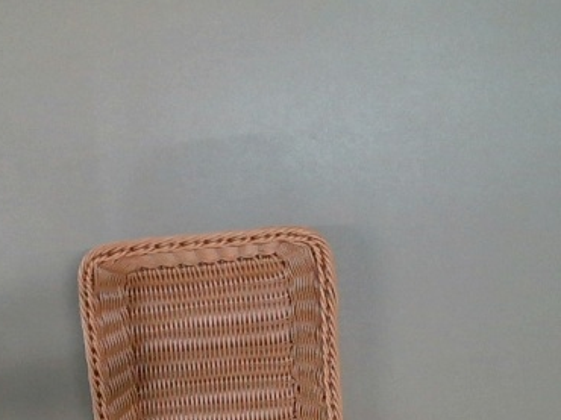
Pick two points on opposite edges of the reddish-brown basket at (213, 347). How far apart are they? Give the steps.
Physical span ~ 24.2 cm
Edge pixels: (94, 410), (339, 388)
Apparent span = sqrt((339 - 94)**2 + (410 - 388)**2) = 246 px
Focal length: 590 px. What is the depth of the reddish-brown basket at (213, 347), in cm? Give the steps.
Distance = focal length * physical span / apparent span = 590 * 24.2 / 246 = 58.0 cm
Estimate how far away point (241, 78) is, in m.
0.587
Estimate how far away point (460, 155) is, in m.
0.588
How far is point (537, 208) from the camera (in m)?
0.592
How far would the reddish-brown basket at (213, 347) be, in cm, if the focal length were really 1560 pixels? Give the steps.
Distance = focal length * physical span / apparent span = 1560 * 24.2 / 246 = 153.5 cm
